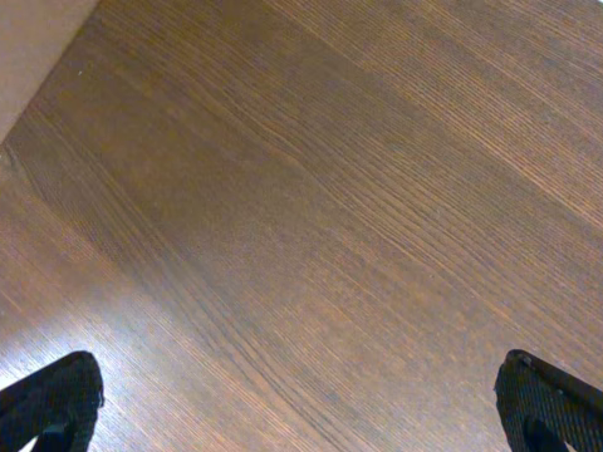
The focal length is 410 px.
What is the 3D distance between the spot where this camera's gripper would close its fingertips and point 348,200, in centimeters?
26.9

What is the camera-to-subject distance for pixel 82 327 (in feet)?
1.29

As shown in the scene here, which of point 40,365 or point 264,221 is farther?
point 40,365

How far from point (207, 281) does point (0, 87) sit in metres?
0.28

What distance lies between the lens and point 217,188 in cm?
37.8

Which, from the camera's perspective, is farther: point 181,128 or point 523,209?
point 181,128

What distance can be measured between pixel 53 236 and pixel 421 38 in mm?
397

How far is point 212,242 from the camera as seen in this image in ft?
1.23

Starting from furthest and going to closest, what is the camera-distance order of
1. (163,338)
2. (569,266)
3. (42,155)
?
(42,155) > (163,338) > (569,266)

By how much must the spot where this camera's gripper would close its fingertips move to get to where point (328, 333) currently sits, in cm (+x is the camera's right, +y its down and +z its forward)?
(2.3, 5.8, 25.4)

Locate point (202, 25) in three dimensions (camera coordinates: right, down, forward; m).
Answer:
(-0.095, -0.194, 0.394)

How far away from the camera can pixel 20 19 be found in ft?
1.22

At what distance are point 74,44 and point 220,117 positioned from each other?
184 millimetres

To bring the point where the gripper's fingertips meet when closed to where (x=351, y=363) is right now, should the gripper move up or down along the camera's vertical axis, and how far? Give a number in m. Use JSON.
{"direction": "down", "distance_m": 0.082}

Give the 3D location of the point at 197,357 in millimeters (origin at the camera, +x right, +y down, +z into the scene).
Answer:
(-94, 119, 369)

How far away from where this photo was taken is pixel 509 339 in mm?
323

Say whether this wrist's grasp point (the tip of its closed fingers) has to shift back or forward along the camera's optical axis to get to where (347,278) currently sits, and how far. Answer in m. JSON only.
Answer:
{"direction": "forward", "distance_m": 0.255}

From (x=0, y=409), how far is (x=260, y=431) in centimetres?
32.4

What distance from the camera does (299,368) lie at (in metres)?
0.35

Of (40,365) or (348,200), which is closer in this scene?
(348,200)

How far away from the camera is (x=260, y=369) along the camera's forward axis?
1.175ft

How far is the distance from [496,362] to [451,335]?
0.04 m

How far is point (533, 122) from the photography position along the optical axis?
332 mm

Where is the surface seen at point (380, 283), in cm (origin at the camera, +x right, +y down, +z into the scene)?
(6.6, 4.8, 34.5)

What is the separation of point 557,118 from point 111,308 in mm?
429

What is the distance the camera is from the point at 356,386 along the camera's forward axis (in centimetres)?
34.2

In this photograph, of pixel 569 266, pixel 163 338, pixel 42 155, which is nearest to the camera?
pixel 569 266
